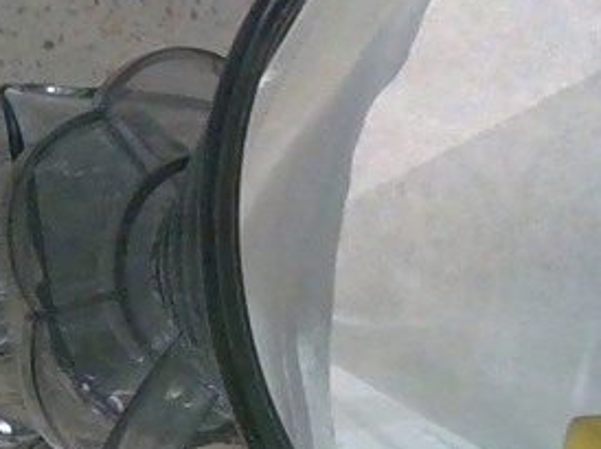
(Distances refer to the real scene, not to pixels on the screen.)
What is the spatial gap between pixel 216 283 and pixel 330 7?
3.8cm

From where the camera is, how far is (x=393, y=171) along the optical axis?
0.141 meters

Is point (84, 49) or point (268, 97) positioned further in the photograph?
point (84, 49)

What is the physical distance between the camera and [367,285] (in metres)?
0.138

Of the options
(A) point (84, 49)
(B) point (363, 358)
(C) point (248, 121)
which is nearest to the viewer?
(C) point (248, 121)

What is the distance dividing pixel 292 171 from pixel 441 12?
0.044 meters

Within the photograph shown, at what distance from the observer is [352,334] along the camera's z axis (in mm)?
135

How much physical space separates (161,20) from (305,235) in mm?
219

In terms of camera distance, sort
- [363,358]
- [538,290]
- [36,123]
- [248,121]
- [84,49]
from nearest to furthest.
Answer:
[248,121]
[363,358]
[538,290]
[36,123]
[84,49]

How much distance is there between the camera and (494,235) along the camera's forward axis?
0.153 metres

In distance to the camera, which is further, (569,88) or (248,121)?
(569,88)

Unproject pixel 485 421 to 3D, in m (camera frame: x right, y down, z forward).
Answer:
(0.030, 0.032, 0.144)

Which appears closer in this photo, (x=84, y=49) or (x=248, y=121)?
(x=248, y=121)

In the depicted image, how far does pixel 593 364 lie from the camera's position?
0.516ft

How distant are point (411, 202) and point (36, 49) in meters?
0.171

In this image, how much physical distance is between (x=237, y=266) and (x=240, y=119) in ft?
0.057

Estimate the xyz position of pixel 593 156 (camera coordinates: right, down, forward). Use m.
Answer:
(0.053, -0.013, 0.157)

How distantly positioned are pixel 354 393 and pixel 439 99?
0.049m

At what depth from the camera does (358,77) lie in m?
0.108

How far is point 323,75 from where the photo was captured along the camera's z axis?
10.6 centimetres

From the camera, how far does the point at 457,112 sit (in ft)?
0.471

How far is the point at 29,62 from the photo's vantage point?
0.267 m

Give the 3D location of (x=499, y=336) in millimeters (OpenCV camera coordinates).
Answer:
(34, 19, 151)
